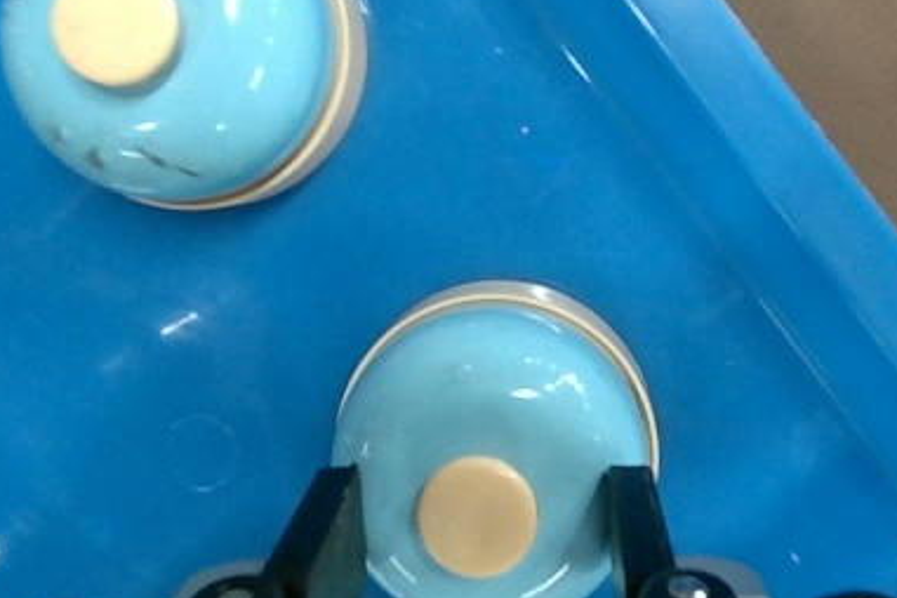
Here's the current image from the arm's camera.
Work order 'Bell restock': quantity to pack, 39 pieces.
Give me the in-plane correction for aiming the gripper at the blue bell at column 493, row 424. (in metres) Right 0.003 meters, up 0.022 meters
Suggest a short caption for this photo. Gripper around a domed object
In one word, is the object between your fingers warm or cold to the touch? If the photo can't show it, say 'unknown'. Unknown
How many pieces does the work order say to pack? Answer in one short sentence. The work order says to pack 39 pieces.
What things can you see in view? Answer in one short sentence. I can see two light blue domed objects with cream-coloured round tops, a blue tray, my dark gripper fingers and a bit of brown surface.
